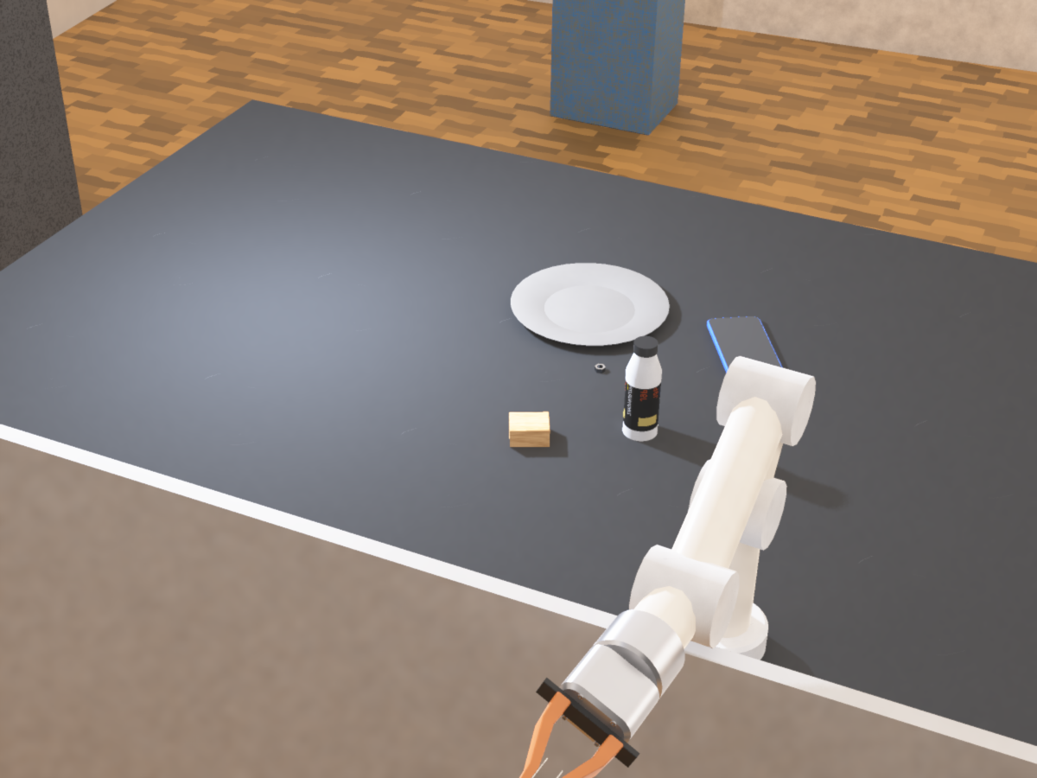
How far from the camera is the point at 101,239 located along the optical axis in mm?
2388

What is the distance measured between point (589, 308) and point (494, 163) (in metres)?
0.496

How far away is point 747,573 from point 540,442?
44.4cm

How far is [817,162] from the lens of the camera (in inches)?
183.69

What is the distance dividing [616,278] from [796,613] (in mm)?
729

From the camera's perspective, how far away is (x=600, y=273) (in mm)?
2295

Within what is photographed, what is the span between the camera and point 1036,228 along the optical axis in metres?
4.335

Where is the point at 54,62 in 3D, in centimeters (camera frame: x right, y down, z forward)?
(-110.9, -78.0, 368.6)

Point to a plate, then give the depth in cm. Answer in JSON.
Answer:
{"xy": [589, 303], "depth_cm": 223.7}

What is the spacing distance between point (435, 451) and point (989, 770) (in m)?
0.841

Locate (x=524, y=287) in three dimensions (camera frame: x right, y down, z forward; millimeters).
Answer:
(8, -149, 2256)

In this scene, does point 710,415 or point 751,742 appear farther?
point 710,415

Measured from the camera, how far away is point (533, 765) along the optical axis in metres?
1.209

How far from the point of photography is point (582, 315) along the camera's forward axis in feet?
7.248

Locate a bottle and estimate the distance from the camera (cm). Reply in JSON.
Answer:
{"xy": [642, 391], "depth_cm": 192.4}

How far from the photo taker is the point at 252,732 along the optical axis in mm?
1752

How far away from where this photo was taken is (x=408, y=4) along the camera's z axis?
225.56 inches

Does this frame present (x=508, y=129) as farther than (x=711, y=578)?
Yes

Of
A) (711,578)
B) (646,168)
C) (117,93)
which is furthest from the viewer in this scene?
(117,93)
